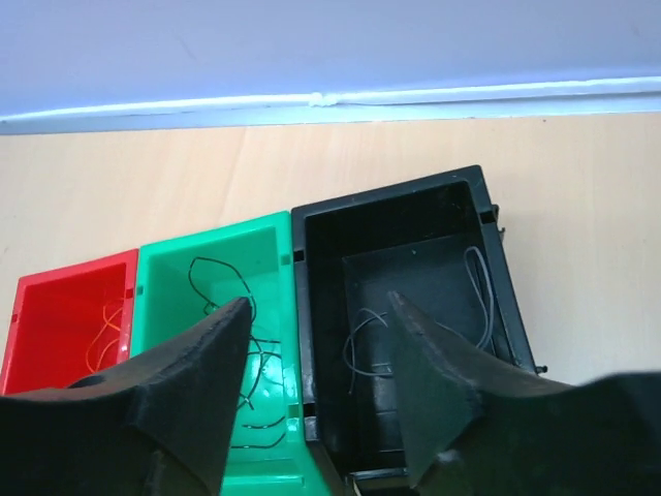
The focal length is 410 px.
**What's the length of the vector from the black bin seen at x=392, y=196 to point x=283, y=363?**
11.5 cm

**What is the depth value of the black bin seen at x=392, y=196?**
24.1 cm

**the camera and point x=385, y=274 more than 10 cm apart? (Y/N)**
Y

